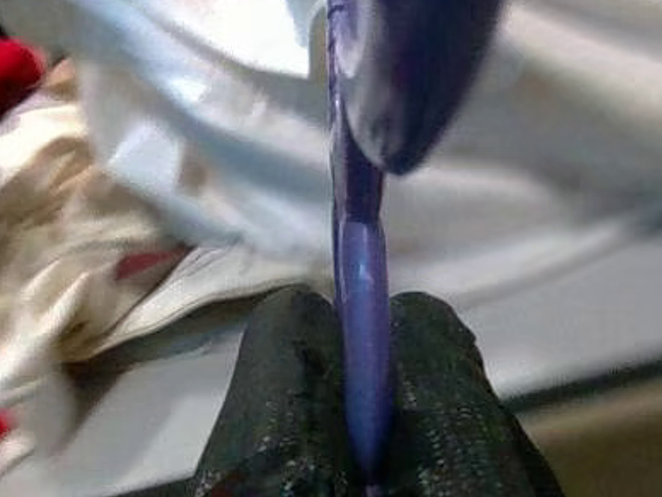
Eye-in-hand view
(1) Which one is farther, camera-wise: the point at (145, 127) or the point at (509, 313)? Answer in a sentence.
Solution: The point at (145, 127) lies farther out.
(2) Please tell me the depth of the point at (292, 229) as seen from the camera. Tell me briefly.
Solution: Looks like 10.6in.
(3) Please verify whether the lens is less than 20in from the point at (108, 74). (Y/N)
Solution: Y
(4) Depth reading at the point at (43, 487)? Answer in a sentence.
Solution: That's 11.5in.
